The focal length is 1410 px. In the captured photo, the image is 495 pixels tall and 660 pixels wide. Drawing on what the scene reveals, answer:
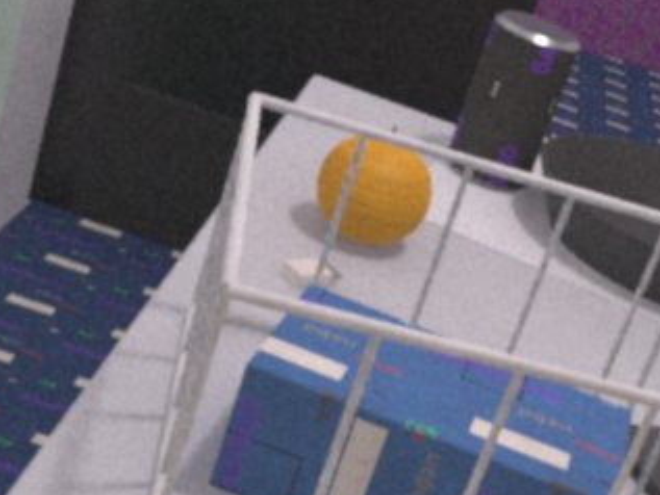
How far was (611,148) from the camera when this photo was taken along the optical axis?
1.106 metres

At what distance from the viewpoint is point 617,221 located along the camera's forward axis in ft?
3.474

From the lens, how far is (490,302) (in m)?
0.869

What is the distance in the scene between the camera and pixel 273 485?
60.5 cm

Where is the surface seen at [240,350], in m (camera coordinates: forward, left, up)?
(0.727, 0.045, -0.052)

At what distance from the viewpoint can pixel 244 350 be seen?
2.388 ft

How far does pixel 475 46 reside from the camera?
7.450ft

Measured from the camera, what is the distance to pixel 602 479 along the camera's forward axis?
0.584 metres

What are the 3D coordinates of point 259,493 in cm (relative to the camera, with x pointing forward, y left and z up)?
(60.8, 3.0, -10.5)

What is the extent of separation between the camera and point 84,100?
7.952ft

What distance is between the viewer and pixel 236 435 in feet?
1.973
